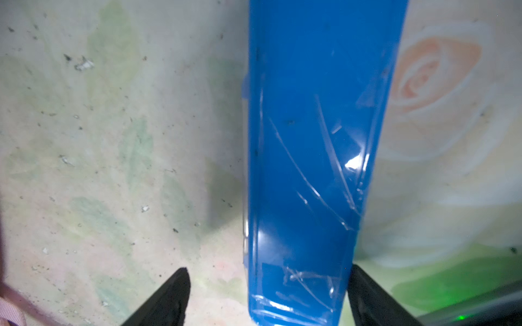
the blue case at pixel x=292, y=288 lateral side vs the fingertips ... right
